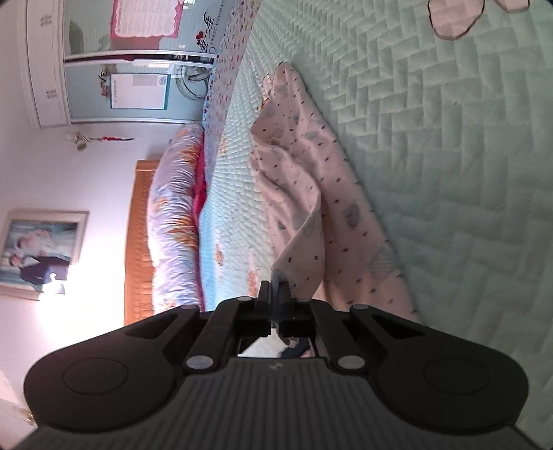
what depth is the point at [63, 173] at Close to 168.3 cm.
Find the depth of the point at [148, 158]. Around 208.3 cm.
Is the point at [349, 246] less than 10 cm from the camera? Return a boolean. false
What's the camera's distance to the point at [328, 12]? Looks like 24.0 cm.
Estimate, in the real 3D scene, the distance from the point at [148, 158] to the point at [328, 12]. I get 224.6 cm.
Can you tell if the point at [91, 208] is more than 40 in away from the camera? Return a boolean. true
